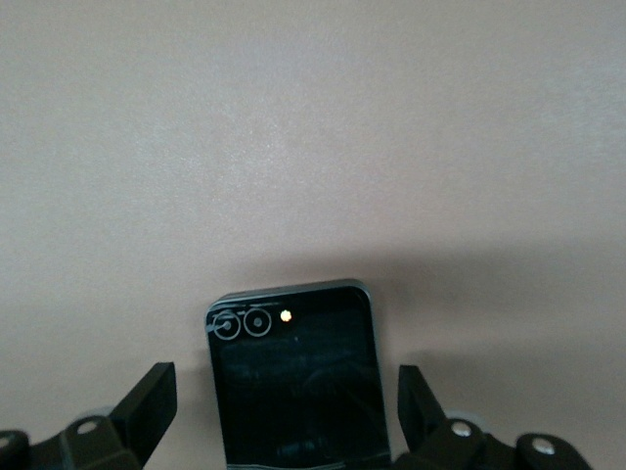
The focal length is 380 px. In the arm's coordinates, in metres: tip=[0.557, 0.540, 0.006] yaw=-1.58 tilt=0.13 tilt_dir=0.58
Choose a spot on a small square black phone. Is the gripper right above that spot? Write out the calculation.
Small square black phone: at (293, 382)
Spot straight below the gripper: (290, 374)
Offset right in the picture: about 0.002 m
Offset up in the picture: about -0.001 m
Picture right, in the arm's axes = (cos(yaw), sin(yaw)) = (cos(-1.58), sin(-1.58)) = (-0.009, -1.000)
Picture up, in the arm's axes = (-sin(yaw), cos(yaw)) = (1.000, -0.009)
Move = offset right * picture right + offset up * picture up = 0.002 * (-0.009, -1.000) + (-0.001) * (1.000, -0.009) = (-0.001, -0.002) m
Goal = tip + move = (0.557, 0.540) + (-0.001, -0.002) = (0.556, 0.538) m
Length of the move = sqrt((-0.001)^2 + (-0.002)^2) = 0.002 m
Lined up (within 0.02 m)? 0.002 < 0.02, so yes
